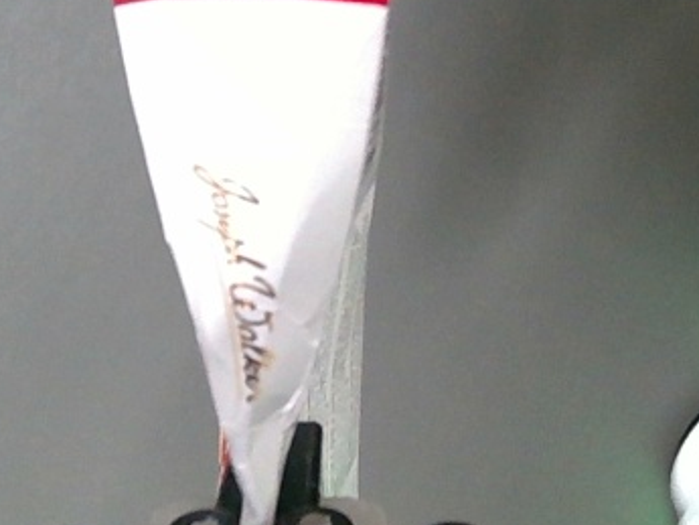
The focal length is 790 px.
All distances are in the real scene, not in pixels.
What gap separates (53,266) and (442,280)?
0.289 metres

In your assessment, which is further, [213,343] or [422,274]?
[422,274]

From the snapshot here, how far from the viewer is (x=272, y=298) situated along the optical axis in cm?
11.7

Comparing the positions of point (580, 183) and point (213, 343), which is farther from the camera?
point (580, 183)

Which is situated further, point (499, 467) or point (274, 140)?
point (499, 467)

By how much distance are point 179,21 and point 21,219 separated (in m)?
0.483

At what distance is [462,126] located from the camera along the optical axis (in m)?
0.567

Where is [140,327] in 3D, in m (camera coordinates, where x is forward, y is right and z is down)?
(0.590, -0.157, 0.048)

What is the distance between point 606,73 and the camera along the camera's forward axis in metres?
0.568

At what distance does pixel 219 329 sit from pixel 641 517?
698 millimetres

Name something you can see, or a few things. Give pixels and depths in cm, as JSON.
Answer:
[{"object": "box", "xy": [254, 197], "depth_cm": 11.4}]

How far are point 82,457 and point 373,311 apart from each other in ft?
0.841

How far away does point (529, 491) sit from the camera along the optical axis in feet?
2.273

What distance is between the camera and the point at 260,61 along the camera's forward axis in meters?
0.111

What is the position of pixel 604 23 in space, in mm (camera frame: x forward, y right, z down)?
(553, 182, -171)

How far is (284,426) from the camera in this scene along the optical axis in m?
0.124

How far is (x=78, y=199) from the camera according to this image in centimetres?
54.8

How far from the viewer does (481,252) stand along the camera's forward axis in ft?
1.986
